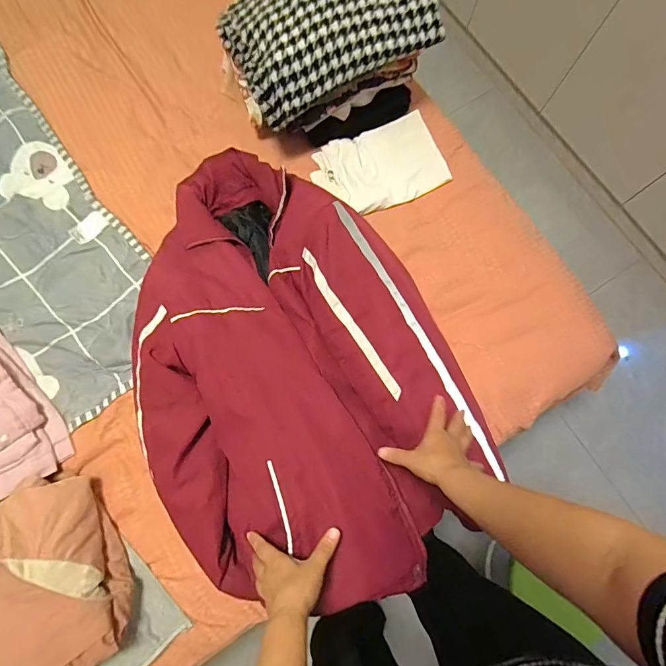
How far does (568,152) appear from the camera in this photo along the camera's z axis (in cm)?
145.2

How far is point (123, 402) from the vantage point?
741mm

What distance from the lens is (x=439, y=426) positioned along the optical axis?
59.9 cm

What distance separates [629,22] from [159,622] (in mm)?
1792

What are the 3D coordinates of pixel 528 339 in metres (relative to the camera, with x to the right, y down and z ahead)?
(0.384, 0.012, 0.807)

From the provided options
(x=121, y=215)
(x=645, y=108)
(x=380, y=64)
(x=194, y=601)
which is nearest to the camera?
(x=194, y=601)

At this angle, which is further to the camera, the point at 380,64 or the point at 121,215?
the point at 121,215

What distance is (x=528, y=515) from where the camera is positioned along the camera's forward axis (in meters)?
0.40

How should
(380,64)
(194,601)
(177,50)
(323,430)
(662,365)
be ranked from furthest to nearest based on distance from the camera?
(662,365)
(177,50)
(380,64)
(194,601)
(323,430)

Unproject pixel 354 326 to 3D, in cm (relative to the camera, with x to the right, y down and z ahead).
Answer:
(3.5, -1.1, 66.3)

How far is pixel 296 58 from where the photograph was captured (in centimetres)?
69.9

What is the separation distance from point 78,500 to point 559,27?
72.31 inches

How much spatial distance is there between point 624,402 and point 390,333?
3.346 feet

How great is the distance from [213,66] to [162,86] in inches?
4.87

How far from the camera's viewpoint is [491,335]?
79.8 centimetres

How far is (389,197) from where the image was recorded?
0.85 meters

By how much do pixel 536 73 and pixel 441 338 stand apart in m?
1.35

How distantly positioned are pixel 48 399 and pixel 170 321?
30.1 centimetres

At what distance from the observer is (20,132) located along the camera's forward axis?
870 millimetres

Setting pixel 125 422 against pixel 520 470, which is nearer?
pixel 125 422

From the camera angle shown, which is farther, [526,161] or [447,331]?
[526,161]

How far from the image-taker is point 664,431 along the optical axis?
128.7 cm

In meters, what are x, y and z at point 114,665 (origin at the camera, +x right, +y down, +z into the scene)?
(-0.330, 0.502, 0.622)
